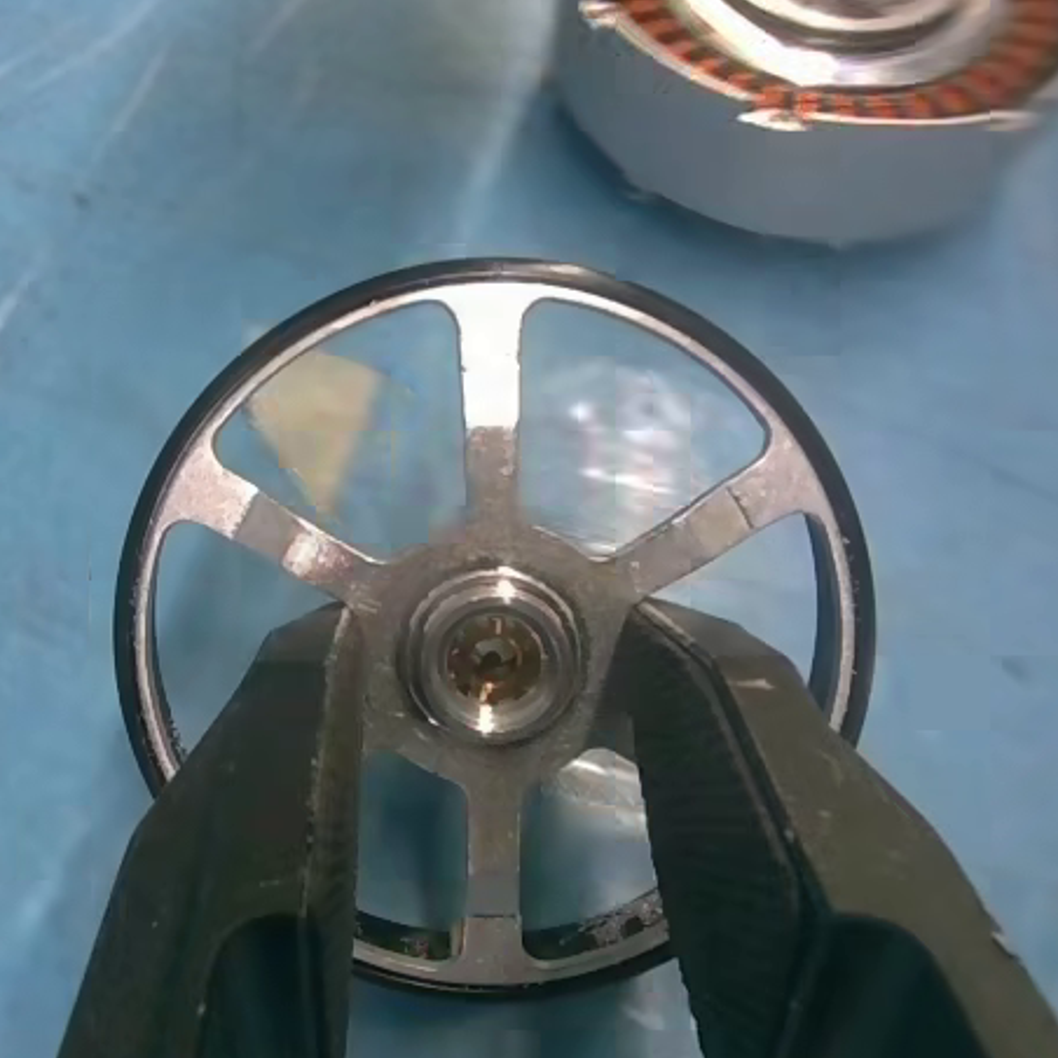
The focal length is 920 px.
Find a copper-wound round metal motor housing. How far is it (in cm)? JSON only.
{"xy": [825, 111], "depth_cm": 13.5}
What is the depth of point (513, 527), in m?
0.09
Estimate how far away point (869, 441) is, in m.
0.14
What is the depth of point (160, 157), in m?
0.17
